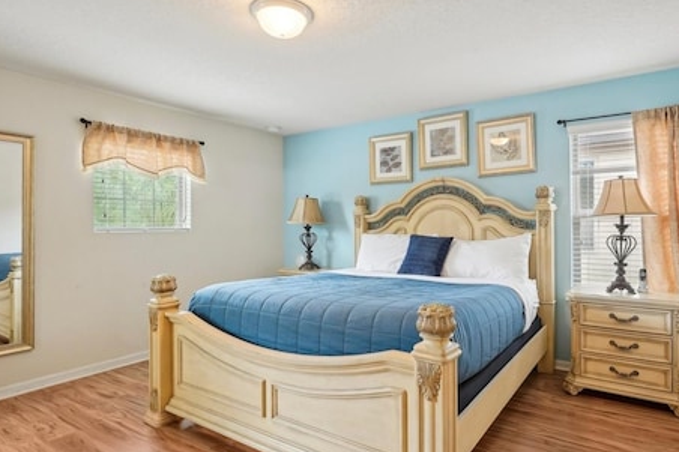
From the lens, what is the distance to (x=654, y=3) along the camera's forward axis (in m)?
1.93

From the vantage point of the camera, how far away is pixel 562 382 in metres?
2.91

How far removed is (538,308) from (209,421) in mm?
2498

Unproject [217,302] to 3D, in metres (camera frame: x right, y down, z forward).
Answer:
(-0.70, 0.46, 2.52)

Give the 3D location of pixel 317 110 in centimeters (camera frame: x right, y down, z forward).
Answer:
(-19, -116, 411)

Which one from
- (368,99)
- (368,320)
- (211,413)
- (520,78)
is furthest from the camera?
(368,99)

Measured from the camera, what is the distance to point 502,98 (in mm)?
3511

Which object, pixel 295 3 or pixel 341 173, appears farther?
pixel 341 173

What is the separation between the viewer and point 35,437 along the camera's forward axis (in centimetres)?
261

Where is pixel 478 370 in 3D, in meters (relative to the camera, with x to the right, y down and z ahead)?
(0.70, 0.71, 1.92)

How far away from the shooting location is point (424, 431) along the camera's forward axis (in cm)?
152

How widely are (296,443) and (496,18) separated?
249 cm

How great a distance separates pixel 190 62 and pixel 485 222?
2664 mm

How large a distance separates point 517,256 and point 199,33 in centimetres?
271

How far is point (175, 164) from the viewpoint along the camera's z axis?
4.18 meters

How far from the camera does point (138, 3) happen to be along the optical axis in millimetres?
2250

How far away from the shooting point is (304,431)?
6.49 ft

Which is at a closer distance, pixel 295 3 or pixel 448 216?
pixel 295 3

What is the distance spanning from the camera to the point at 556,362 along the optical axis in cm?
316

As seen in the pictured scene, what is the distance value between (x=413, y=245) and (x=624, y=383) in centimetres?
185

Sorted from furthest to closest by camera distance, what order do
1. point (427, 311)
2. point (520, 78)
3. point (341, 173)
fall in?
1. point (341, 173)
2. point (520, 78)
3. point (427, 311)

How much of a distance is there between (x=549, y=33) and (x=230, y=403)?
2.85 metres

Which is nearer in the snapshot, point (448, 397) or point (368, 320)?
point (448, 397)
